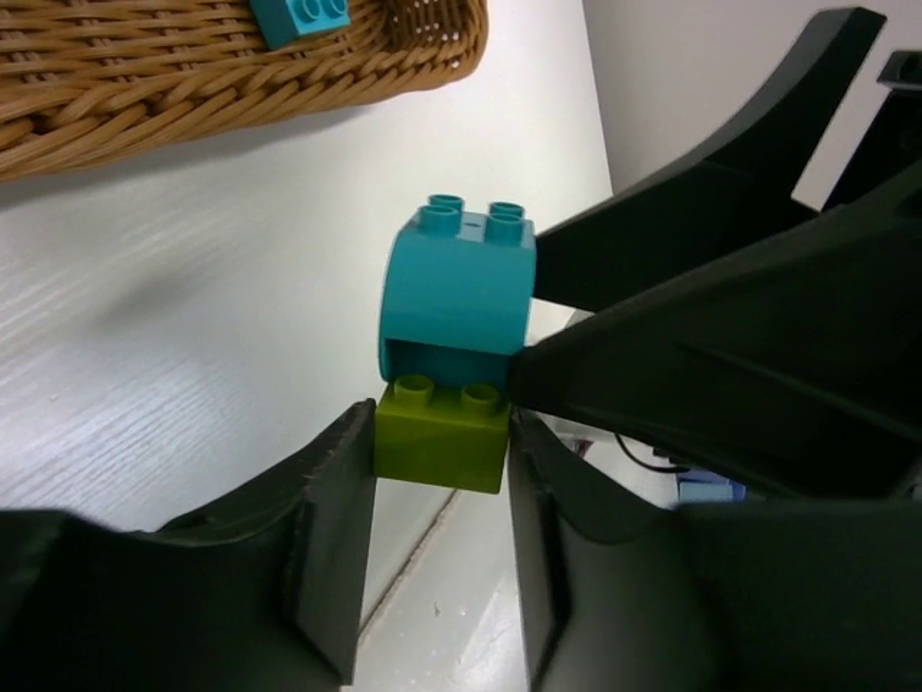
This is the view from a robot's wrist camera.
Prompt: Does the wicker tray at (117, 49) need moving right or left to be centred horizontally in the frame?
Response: right

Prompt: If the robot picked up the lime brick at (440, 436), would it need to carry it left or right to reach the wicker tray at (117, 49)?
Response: left

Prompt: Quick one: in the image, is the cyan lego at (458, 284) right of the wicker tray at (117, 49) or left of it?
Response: right

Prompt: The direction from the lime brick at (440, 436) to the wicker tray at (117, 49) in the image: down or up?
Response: up

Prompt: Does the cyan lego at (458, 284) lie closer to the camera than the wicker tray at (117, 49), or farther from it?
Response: closer

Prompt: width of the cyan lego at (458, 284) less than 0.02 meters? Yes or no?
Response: No.

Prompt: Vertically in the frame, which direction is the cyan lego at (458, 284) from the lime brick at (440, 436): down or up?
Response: up

